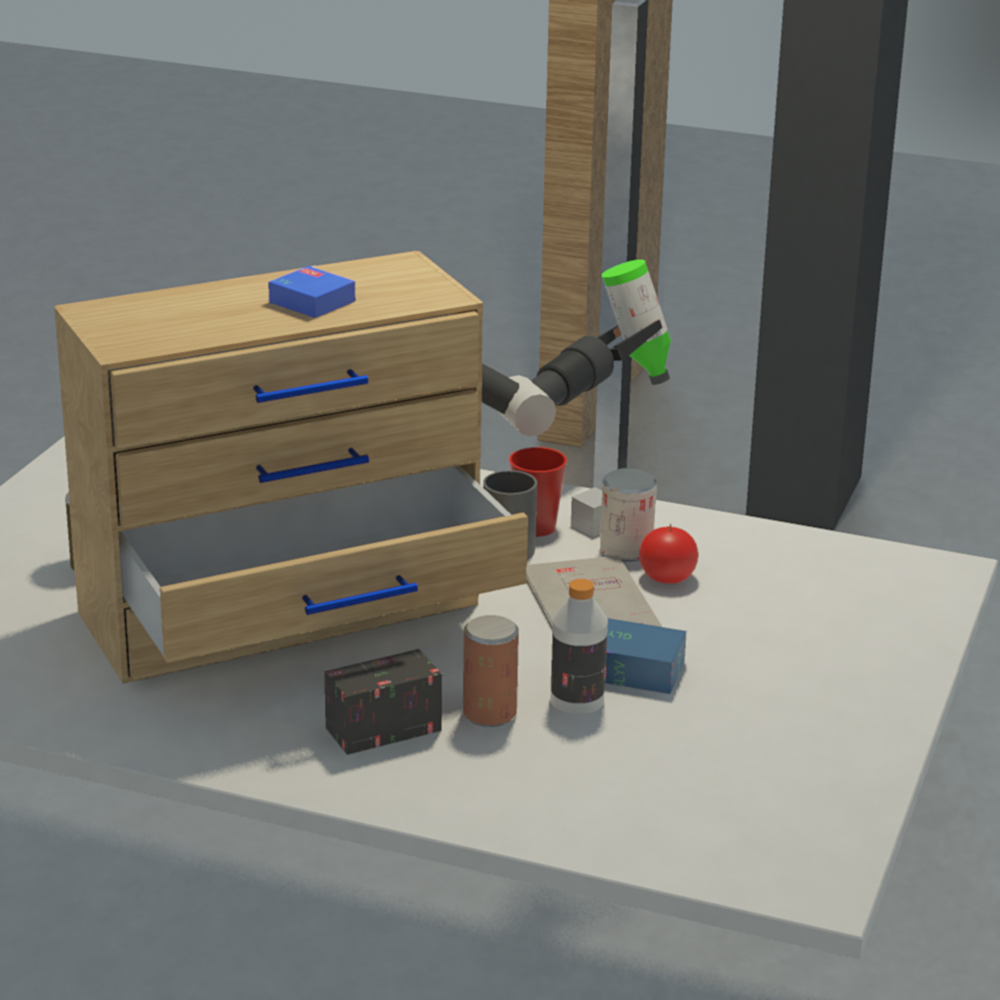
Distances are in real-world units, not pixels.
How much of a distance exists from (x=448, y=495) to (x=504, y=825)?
55.2 cm

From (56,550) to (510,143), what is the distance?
433.7 cm

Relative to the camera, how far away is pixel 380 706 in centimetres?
266.5

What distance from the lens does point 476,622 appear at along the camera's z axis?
2.713m

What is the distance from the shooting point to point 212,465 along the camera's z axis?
8.926 ft

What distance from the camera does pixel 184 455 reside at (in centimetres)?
269.8

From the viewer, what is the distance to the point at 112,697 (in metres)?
2.779

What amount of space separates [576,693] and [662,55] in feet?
9.435

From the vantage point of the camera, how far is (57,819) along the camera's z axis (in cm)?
387.5

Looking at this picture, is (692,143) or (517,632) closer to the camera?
(517,632)

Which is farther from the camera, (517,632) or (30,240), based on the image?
(30,240)

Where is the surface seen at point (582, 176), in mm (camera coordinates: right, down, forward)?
(179, -703, 4936)

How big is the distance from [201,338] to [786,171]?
2143 millimetres

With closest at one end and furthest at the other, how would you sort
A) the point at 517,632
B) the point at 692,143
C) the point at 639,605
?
1. the point at 517,632
2. the point at 639,605
3. the point at 692,143

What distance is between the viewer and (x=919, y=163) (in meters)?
7.120

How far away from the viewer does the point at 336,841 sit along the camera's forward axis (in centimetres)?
383.1

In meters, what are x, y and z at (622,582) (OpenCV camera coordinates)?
(0.164, 0.110, 3.036)
